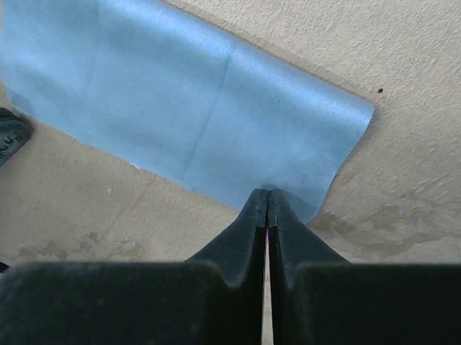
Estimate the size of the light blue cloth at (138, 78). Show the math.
Physical span ≈ 14.1 cm
Edge pixels: (2, 18), (338, 167)
Span in the image = sqrt((338 - 2)^2 + (167 - 18)^2) = 368 px
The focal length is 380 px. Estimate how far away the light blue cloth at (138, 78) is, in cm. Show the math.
Depth = focal length * physical span / span in the image = 380 * 14.1 / 368 = 14.6 cm
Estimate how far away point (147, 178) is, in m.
0.16
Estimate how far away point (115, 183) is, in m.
0.17
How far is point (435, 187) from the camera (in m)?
0.14
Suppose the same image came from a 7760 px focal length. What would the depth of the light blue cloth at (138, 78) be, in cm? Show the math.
Depth = focal length * physical span / span in the image = 7760 * 14.1 / 368 = 297.3 cm
